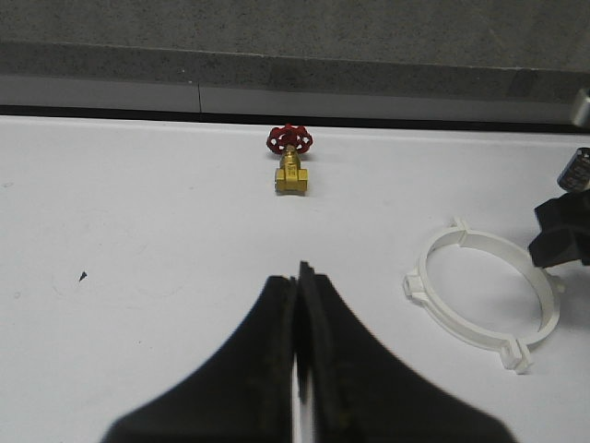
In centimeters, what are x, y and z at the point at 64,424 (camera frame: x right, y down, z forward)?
(-15.9, 15.4, 31.5)

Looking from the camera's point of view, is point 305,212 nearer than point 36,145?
Yes

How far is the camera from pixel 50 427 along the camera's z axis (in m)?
0.312

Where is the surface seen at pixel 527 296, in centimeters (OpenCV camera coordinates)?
(21.4, 8.8, 42.1)

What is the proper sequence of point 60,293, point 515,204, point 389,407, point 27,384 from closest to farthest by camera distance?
point 389,407 → point 27,384 → point 60,293 → point 515,204

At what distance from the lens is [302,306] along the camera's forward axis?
11.3cm

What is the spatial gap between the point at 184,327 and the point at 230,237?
0.330 ft

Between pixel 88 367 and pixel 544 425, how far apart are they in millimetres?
343

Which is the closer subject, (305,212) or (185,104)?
(305,212)

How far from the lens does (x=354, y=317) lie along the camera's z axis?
0.320 feet

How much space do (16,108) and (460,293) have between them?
0.538 meters

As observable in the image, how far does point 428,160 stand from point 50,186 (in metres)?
0.423

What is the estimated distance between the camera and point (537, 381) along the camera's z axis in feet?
1.188

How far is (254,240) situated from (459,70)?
1.022 feet

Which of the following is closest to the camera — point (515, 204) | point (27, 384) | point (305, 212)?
point (27, 384)

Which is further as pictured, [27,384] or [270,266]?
[270,266]

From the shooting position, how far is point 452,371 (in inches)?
14.30

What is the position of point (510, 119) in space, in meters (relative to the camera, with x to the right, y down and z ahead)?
(0.283, -0.108, 0.602)

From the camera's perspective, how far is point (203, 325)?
37.4 centimetres

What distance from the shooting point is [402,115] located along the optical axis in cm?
58.7

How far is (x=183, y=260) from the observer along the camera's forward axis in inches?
16.46

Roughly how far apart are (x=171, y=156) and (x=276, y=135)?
0.402 ft

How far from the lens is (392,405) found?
0.210 ft
